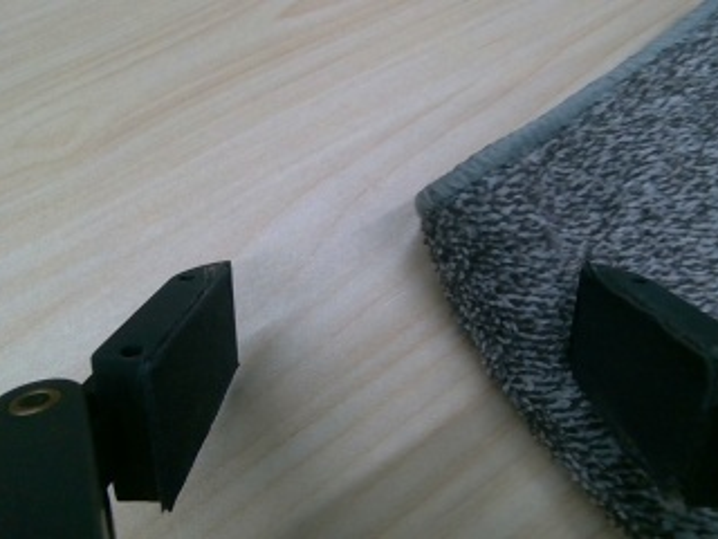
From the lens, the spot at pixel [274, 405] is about 10.7 cm away.
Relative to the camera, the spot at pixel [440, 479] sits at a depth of 10.1 cm.
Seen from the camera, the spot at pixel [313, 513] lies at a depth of 9.9 cm.
